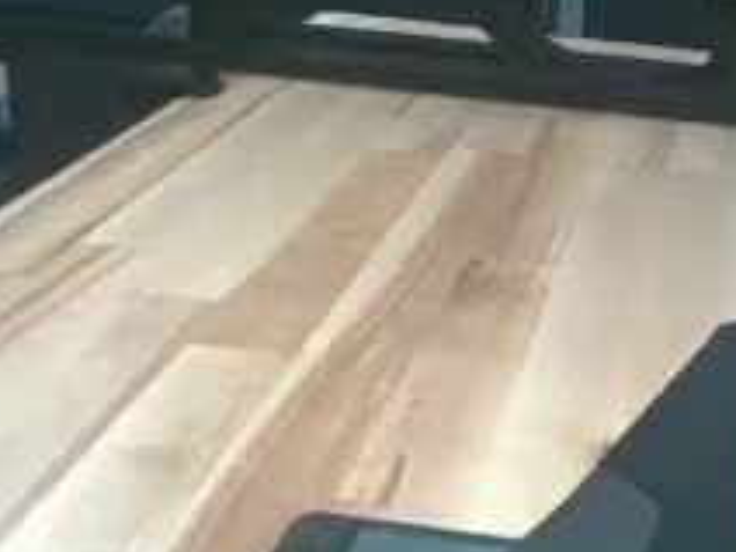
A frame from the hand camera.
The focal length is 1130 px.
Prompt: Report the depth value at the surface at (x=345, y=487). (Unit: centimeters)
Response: 39.5 cm.

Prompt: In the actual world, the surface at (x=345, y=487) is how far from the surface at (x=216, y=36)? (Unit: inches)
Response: 19.5 in.

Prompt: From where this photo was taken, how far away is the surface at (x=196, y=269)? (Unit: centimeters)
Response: 54.4 cm.

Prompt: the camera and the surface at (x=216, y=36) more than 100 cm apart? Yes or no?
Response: No.

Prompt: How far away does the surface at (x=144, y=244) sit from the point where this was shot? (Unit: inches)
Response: 22.4 in.

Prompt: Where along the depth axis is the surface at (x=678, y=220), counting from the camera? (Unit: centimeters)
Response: 58.4 cm.

